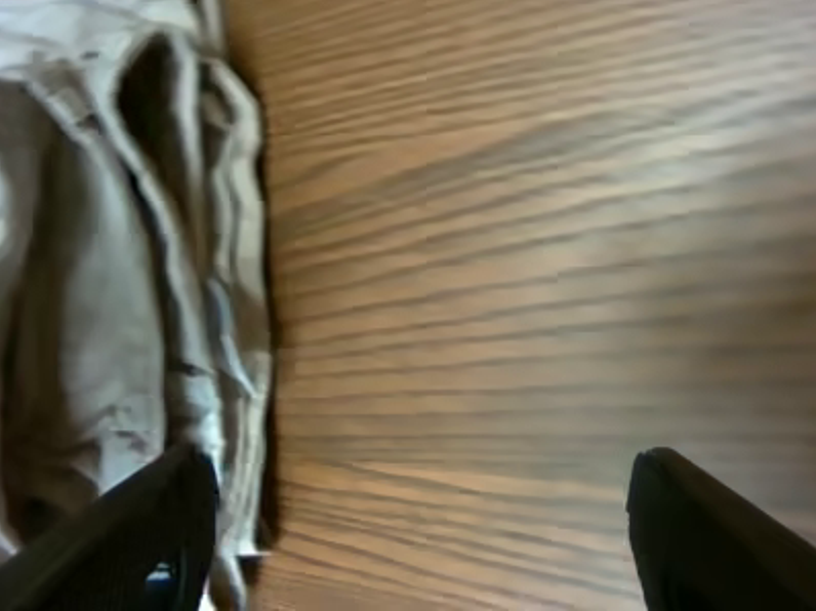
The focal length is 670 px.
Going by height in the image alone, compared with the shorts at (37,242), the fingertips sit lower.
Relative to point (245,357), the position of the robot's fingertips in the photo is lower.
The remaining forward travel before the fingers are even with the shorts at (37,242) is 16.3 centimeters.
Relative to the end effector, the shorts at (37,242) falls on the left.
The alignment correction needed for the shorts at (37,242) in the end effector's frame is 15.1 centimeters to the left and 3.8 centimeters down.
